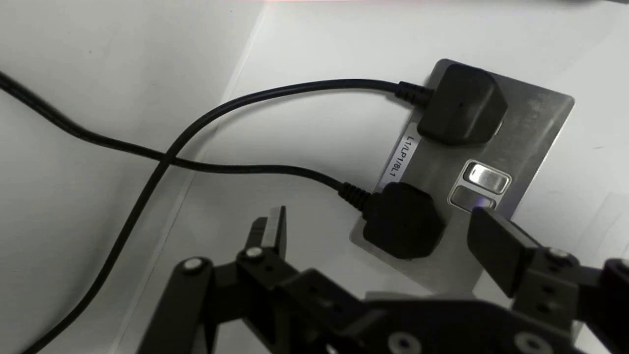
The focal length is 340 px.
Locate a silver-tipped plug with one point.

silver-tipped plug not visible

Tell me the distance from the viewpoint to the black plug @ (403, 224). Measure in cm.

21.9

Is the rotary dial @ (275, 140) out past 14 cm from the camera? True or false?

can't see any rotary dial

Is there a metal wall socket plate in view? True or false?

true

